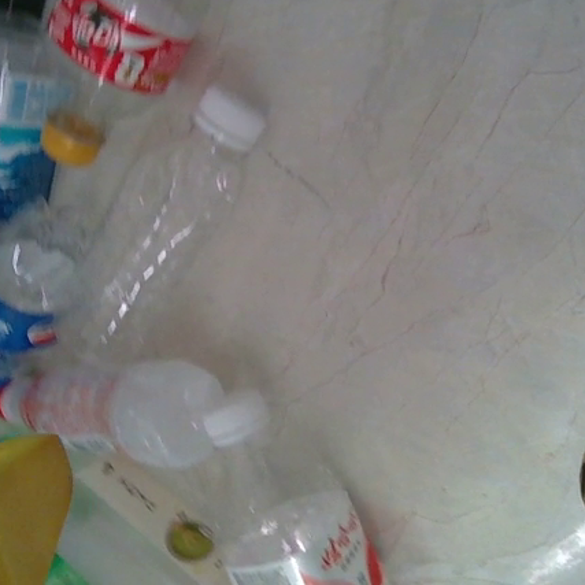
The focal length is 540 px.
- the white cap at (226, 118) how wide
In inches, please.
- Looks like 0.8 in.
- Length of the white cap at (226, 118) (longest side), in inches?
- It's 1.2 in long.
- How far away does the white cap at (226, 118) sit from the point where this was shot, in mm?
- Roughly 245 mm from the viewpoint.
